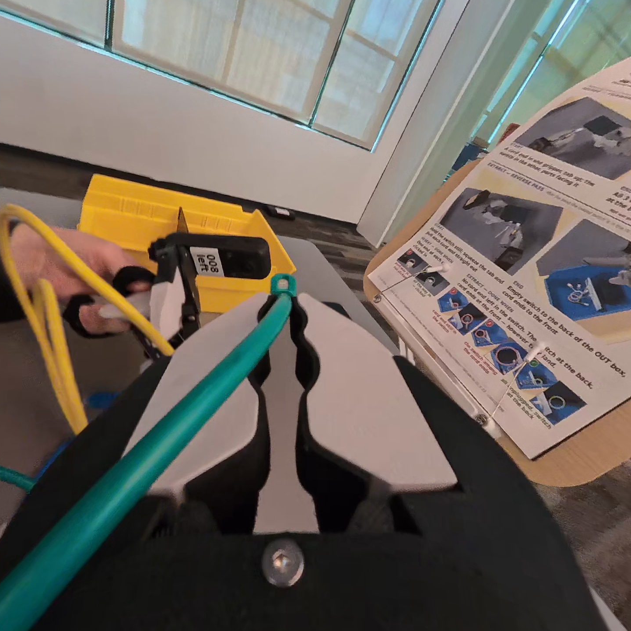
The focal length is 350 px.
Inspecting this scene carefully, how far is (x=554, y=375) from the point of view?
34.1 cm

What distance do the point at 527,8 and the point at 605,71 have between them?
134.91 inches

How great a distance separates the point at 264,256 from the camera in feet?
1.15

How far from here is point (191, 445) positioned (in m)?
0.07

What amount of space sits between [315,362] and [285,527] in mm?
304

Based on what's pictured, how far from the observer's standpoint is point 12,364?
1.115ft

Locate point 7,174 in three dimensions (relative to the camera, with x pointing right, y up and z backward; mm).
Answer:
(-1838, 840, -1950)

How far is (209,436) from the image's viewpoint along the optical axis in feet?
0.24

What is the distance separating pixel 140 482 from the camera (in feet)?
0.20

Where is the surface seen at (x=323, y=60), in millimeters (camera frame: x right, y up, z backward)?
(46, 1987, -2762)

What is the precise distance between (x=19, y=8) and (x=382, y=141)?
2734mm

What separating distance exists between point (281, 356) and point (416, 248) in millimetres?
242

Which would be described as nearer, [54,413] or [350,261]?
[54,413]

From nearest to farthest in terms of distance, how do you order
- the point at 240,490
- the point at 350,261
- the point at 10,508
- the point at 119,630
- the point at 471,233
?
the point at 119,630
the point at 240,490
the point at 10,508
the point at 471,233
the point at 350,261

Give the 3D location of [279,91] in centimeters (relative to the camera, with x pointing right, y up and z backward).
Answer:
(-29.9, 175.9, -275.2)

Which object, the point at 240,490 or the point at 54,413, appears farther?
the point at 54,413

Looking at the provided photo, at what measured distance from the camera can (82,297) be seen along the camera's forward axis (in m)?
0.31

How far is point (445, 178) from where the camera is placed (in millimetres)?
3467

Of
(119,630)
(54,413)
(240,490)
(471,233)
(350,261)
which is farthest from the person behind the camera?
(350,261)

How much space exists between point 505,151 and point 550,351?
0.25 metres

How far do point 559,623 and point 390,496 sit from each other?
0.03 m

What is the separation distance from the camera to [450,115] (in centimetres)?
302.6

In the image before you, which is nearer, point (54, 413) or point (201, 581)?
point (201, 581)
